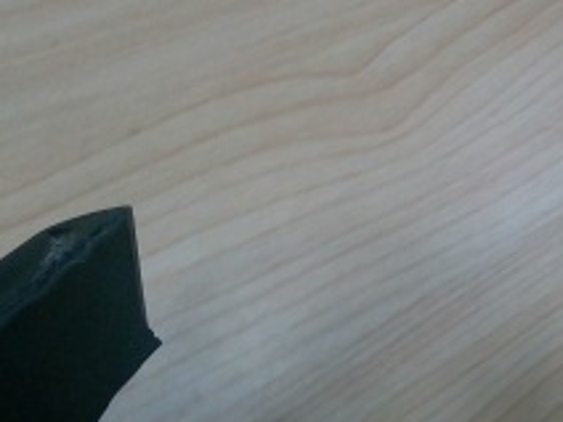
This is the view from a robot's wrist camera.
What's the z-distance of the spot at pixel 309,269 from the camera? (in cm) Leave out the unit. 14.0
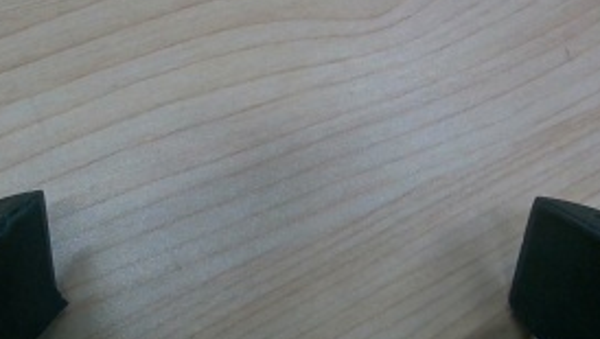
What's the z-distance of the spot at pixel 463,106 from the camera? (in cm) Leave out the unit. 12.4
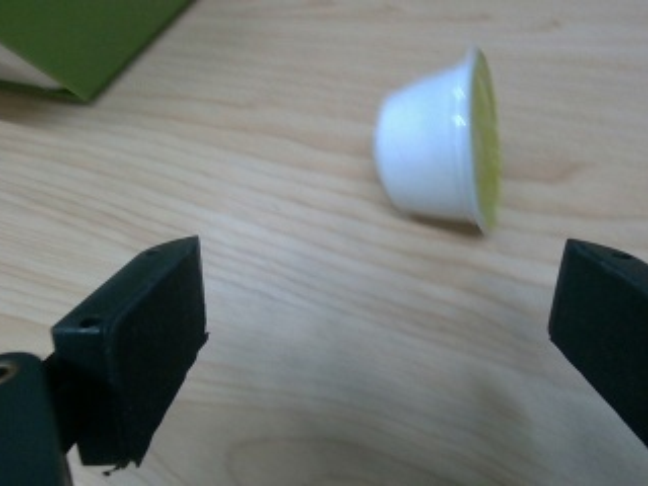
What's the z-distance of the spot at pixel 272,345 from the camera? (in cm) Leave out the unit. 12.9
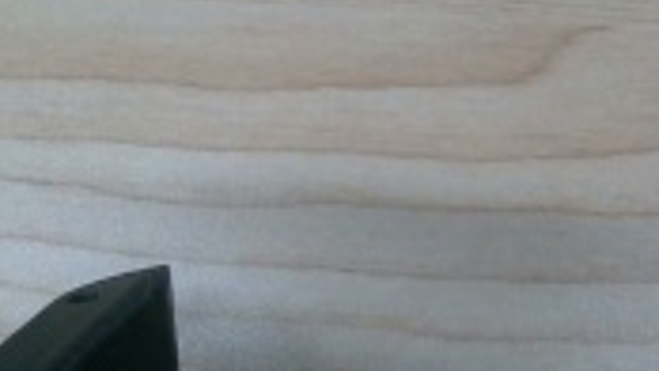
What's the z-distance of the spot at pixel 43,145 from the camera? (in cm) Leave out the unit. 13.3
